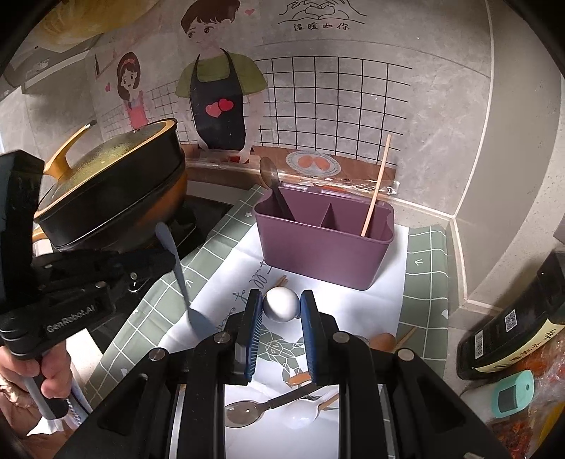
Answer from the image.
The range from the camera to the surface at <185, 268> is fourteen inches.
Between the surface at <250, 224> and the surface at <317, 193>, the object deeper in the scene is the surface at <250, 224>.
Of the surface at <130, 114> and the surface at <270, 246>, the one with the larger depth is the surface at <130, 114>.
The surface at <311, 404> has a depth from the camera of eight inches.
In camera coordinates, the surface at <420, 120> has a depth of ten inches.
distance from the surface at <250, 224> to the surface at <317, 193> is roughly seven inches
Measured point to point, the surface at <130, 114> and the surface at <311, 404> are thirty-seven inches apart.
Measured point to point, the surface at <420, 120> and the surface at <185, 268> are nineteen inches apart.
